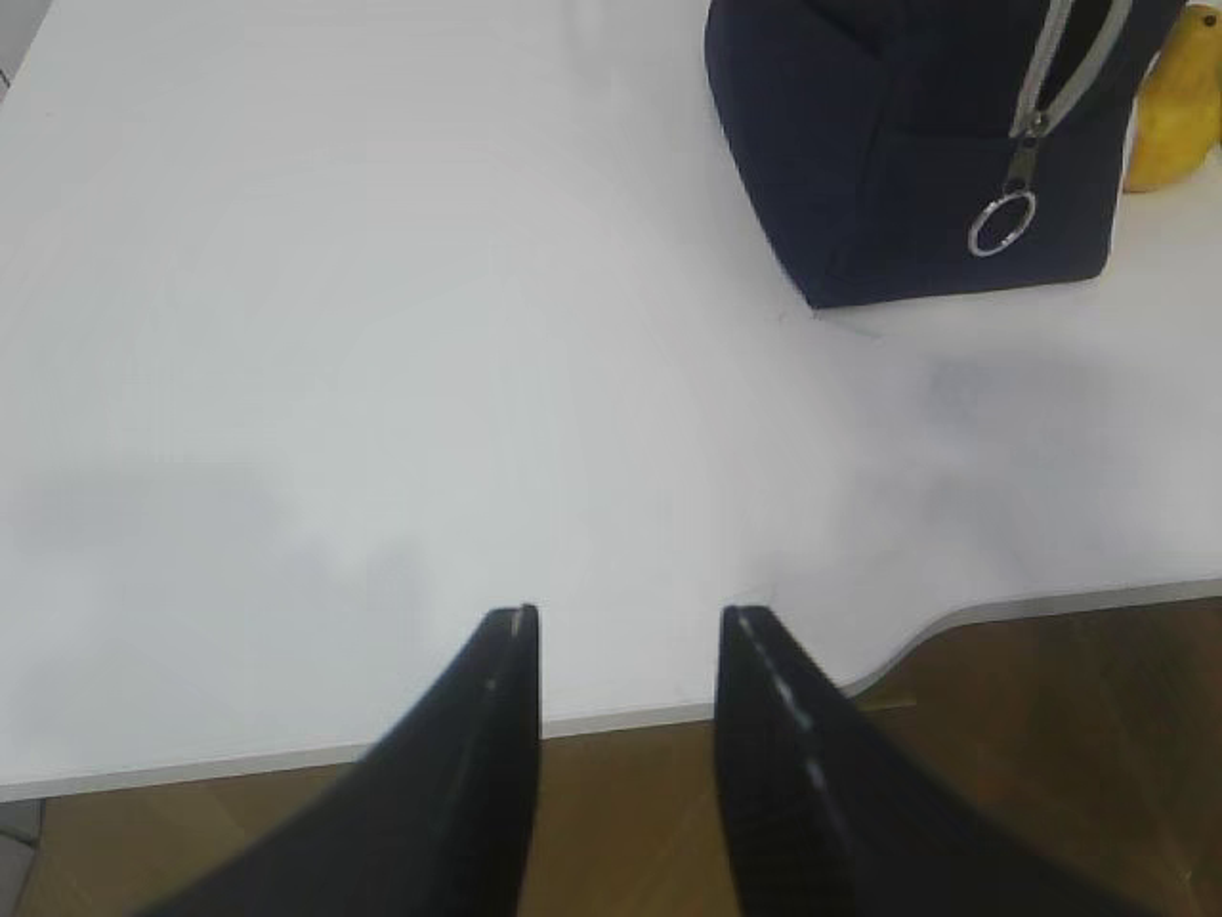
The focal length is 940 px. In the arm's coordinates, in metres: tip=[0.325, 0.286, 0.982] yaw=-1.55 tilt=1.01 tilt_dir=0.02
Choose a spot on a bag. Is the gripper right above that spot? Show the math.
Bag: pixel (917, 144)
Where the gripper would land: below the picture
Gap right in the picture ≈ 0.090 m
Gap up in the picture ≈ 0.201 m
Picture right, in the arm's axes = (cos(yaw), sin(yaw)) = (cos(-1.55), sin(-1.55)) = (0.021, -1.000)
Picture up, in the arm's axes = (-sin(yaw), cos(yaw)) = (1.000, 0.021)
Move = gap right × picture right + gap up × picture up = 0.090 × (0.021, -1.000) + 0.201 × (1.000, 0.021) = (0.203, -0.086) m
New position = tip + move = (0.325, 0.286) + (0.203, -0.086) = (0.528, 0.200) m
Length of the move = √(0.203² + (-0.086)²) = 0.220 m
Lined up (within 0.02 m)? 0.220 ≥ 0.02, so no
